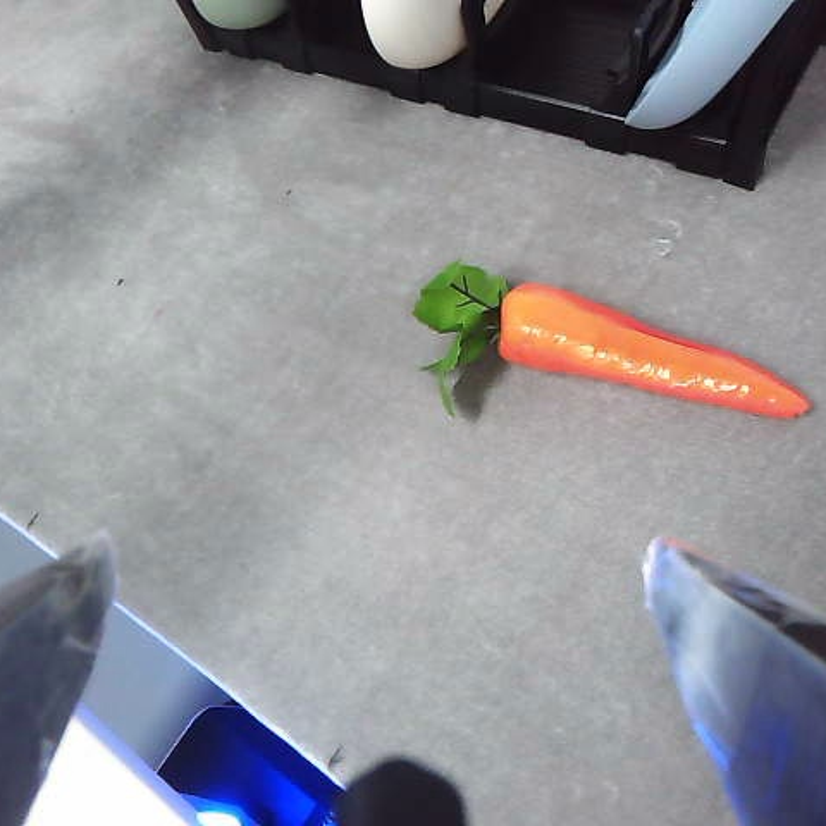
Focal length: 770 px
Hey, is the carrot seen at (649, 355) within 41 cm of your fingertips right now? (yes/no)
yes
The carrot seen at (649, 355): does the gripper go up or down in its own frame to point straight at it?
down
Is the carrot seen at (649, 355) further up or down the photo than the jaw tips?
up
